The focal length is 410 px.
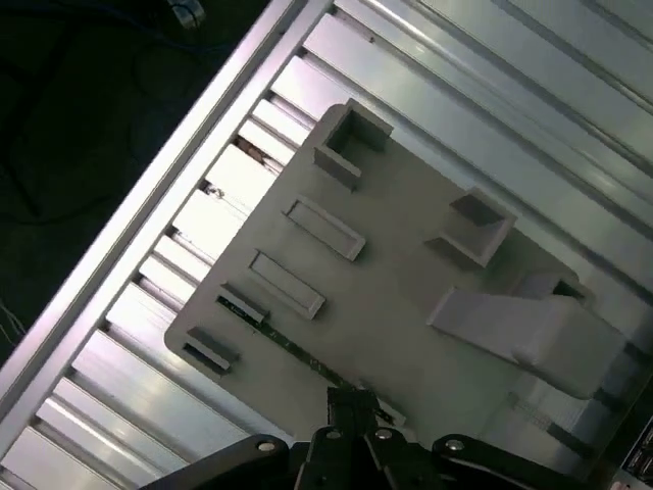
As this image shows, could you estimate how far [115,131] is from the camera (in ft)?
3.587

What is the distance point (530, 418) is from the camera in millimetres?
285

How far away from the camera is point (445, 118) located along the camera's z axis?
0.958 feet

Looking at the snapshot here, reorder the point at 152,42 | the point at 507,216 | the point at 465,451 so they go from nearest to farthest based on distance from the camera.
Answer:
1. the point at 465,451
2. the point at 507,216
3. the point at 152,42

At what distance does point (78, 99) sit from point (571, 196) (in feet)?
4.043

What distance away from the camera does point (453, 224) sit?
281 mm

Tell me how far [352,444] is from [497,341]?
0.292 ft

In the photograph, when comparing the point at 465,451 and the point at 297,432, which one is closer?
the point at 465,451

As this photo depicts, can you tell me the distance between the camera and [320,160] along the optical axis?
0.261m

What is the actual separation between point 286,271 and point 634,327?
25.4 centimetres

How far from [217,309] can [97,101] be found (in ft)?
3.566

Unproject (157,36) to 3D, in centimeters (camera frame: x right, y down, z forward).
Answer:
(-45.8, -58.9, 109.7)

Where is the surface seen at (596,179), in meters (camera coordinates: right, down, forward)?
(0.199, -0.053, 0.294)

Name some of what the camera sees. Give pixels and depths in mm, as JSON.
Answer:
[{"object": "gray tray", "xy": [397, 295], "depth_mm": 278}]

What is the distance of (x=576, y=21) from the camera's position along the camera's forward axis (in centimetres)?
29.8

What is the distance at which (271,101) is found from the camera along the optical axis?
292mm

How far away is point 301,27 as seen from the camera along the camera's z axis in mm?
292
